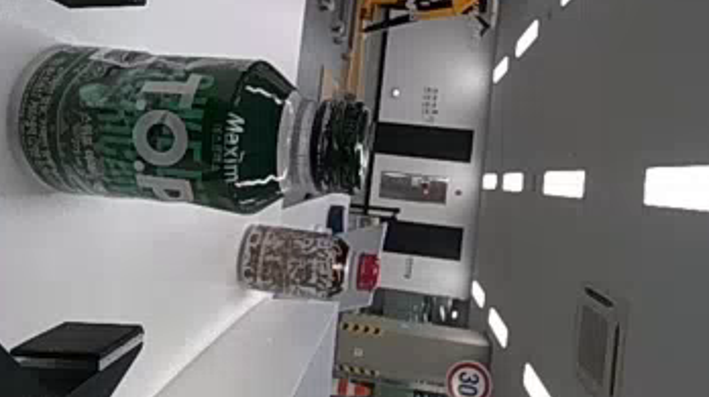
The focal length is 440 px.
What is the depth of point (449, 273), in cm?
727.7
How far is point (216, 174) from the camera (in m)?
0.161
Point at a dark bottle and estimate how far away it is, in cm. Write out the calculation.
Location: (147, 127)
Opposite edges: (187, 202), (199, 58)
Size in the image = sqrt((199 - 187)^2 + (202 - 58)^2) = 144 px
Real size ≈ 5.6 cm
Depth = focal length * real size / size in the image = 440 * 5.6 / 144 = 17.1 cm
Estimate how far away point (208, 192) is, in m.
0.165
